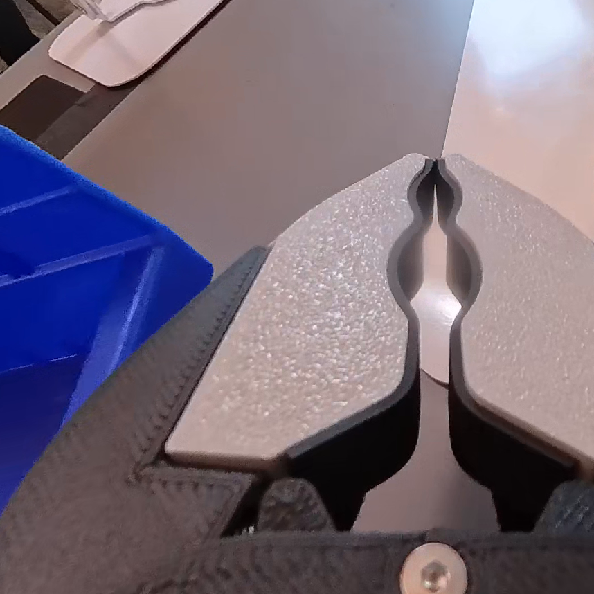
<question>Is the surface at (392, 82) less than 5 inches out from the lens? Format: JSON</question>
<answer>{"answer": false}</answer>
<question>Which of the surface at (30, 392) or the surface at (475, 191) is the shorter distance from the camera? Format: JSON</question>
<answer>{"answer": "surface at (475, 191)"}</answer>
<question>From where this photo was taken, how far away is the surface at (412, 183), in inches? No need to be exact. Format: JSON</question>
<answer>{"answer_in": 4}</answer>
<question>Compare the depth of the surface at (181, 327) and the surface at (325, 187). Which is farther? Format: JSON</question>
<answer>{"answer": "surface at (325, 187)"}</answer>
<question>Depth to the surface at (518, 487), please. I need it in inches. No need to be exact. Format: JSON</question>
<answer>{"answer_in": 3}</answer>
